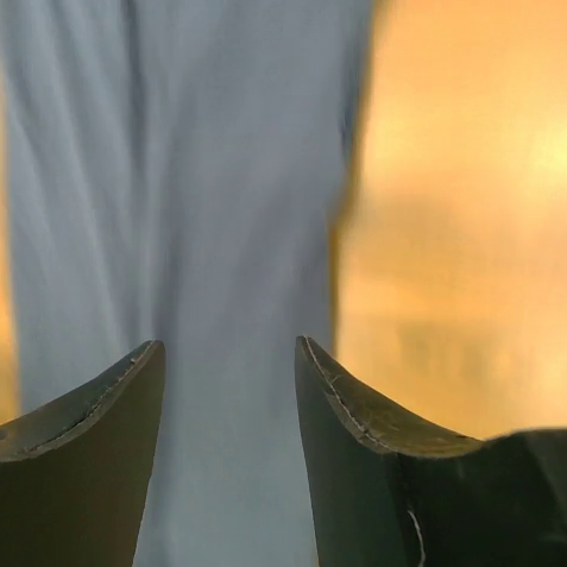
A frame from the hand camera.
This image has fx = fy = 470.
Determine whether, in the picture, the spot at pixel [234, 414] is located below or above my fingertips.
In the picture, the spot at pixel [234, 414] is below the fingertips.

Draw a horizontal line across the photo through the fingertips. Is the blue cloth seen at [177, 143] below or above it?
In the photo, the blue cloth seen at [177, 143] is above the fingertips.

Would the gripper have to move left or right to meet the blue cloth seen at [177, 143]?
The answer is left.

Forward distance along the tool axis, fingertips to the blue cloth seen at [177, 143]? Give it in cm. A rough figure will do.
15 centimeters from the fingertips.

